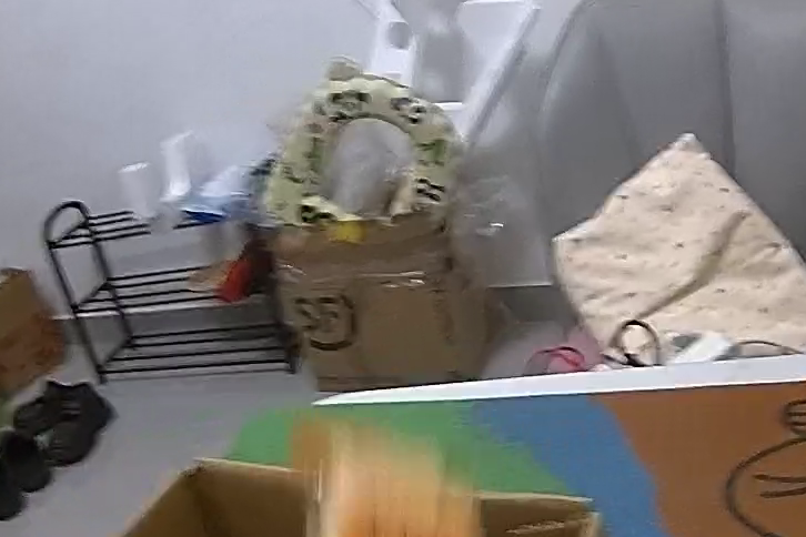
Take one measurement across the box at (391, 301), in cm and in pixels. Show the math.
Real size: about 45.5 cm
Edges: (282, 314), (483, 291)
Size in pixels = sqrt((483 - 282)^2 + (314 - 291)^2) = 202 px
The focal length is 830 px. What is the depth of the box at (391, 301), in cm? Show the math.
Distance from the camera = focal length * real size / size in pixels = 830 * 45.5 / 202 = 187.0 cm
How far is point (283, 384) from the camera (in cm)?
208.3
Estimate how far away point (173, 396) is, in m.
2.164
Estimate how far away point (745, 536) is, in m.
0.355
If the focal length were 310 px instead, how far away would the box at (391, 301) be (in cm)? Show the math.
Distance from the camera = focal length * real size / size in pixels = 310 * 45.5 / 202 = 69.8 cm
